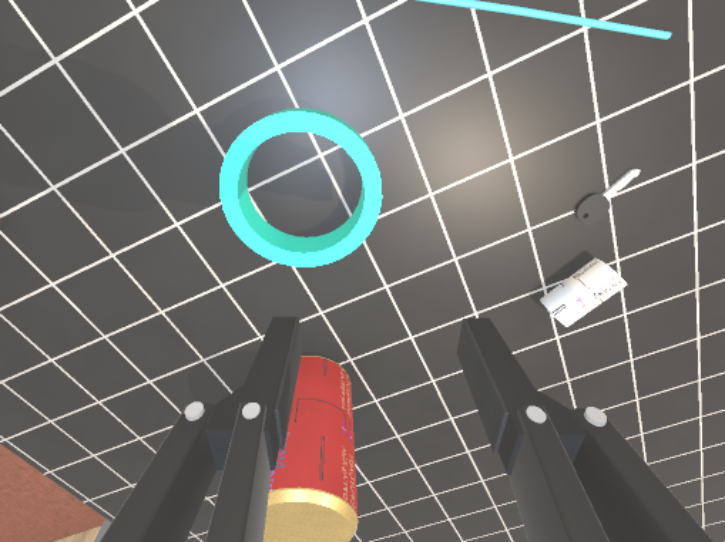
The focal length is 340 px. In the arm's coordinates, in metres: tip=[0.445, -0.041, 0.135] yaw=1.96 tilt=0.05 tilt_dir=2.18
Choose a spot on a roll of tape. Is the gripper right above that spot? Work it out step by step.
Roll of tape: pixel (268, 234)
Spot straight below the gripper: (362, 234)
Error right in the image ≈ -0.061 m
Error up in the image ≈ -0.003 m
Image right, in the arm's axes = (cos(yaw), sin(yaw)) = (cos(1.96), sin(1.96)) = (-0.379, 0.925)
Image up, in the arm's axes = (-sin(yaw), cos(yaw)) = (-0.925, -0.379)
Move = error right × image right + error up × image up = -0.061 × (-0.379, 0.925) + (-0.003) × (-0.925, -0.379) = (0.026, -0.055) m
Target = tip + move = (0.445, -0.041) + (0.026, -0.055) = (0.471, -0.096) m
Length of the move = √(0.026² + (-0.055)²) = 0.061 m
Lined up (within 0.02 m)? 0.061 ≥ 0.02, so no
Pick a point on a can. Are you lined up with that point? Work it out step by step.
Can: pixel (314, 470)
Spot straight below the gripper: (362, 234)
Error right in the image ≈ -0.032 m
Error up in the image ≈ -0.120 m
Image right, in the arm's axes = (cos(yaw), sin(yaw)) = (cos(1.96), sin(1.96)) = (-0.379, 0.925)
Image up, in the arm's axes = (-sin(yaw), cos(yaw)) = (-0.925, -0.379)
Move = error right × image right + error up × image up = -0.032 × (-0.379, 0.925) + (-0.120) × (-0.925, -0.379) = (0.123, 0.016) m
Target = tip + move = (0.445, -0.041) + (0.123, 0.016) = (0.568, -0.025) m
Length of the move = √(0.123² + 0.016²) = 0.124 m
Lined up (within 0.02 m)? 0.124 ≥ 0.02, so no
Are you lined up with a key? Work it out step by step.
Key: pixel (600, 201)
Spot straight below the gripper: (362, 234)
Error right in the image ≈ 0.165 m
Error up in the image ≈ 0.012 m
Image right, in the arm's axes = (cos(yaw), sin(yaw)) = (cos(1.96), sin(1.96)) = (-0.379, 0.925)
Image up, in the arm's axes = (-sin(yaw), cos(yaw)) = (-0.925, -0.379)
Move = error right × image right + error up × image up = 0.165 × (-0.379, 0.925) + 0.012 × (-0.925, -0.379) = (-0.074, 0.148) m
Target = tip + move = (0.445, -0.041) + (-0.074, 0.148) = (0.371, 0.107) m
Length of the move = √((-0.074)² + 0.148²) = 0.165 m
Lined up (within 0.02 m)? 0.165 ≥ 0.02, so no
